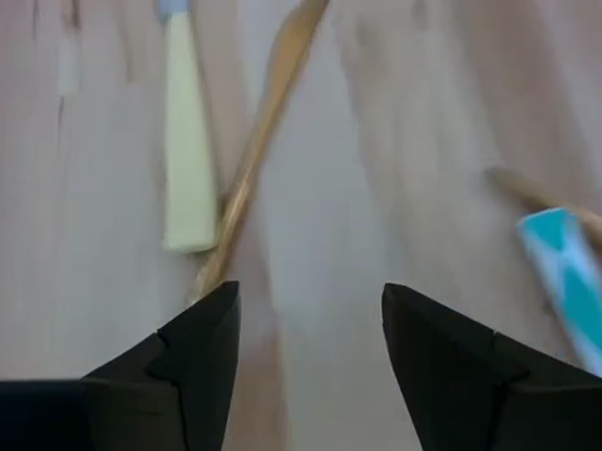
Taking depth into account, the knife near (190, 188) and the blue-patterned handle near (577, 295) are 144 millimeters apart.
The straight-line distance between the spot at pixel (577, 68) and the thin wooden spoon near (260, 138) is 132 millimeters.
The 3D distance between the spot at pixel (146, 286) and the spot at pixel (123, 273) comes to 11 millimeters.
